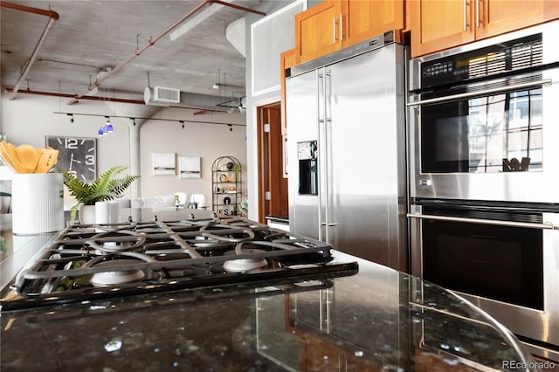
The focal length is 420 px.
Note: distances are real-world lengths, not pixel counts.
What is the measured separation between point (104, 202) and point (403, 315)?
1.63 meters

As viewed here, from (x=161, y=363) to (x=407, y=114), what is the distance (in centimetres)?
191

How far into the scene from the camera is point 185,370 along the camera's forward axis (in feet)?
1.43

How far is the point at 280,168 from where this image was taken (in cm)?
452

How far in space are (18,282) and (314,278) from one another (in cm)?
53

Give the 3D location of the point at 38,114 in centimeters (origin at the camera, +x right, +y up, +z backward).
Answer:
(-503, 149, -870)

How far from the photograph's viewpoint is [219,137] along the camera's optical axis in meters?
10.9

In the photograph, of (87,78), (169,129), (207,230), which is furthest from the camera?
(169,129)

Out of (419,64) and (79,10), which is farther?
(79,10)

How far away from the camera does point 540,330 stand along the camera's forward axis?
5.31 feet

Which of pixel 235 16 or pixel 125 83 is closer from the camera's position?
pixel 235 16

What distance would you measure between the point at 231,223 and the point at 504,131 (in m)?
1.20

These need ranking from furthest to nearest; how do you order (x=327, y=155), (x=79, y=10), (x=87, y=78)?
(x=87, y=78) → (x=79, y=10) → (x=327, y=155)

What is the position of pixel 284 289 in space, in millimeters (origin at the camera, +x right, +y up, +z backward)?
(9, -188, -754)

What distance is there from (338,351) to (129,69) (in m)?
7.41

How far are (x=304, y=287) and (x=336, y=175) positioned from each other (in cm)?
172

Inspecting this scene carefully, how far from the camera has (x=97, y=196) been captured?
2.07 m

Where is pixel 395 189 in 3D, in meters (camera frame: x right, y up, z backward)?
(0.58, -0.02, -2.10)

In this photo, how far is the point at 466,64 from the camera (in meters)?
1.87

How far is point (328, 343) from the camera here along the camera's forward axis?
0.51 meters

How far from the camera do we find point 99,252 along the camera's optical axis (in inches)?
37.2

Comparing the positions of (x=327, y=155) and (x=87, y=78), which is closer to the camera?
(x=327, y=155)

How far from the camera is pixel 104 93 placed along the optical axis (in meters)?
8.80
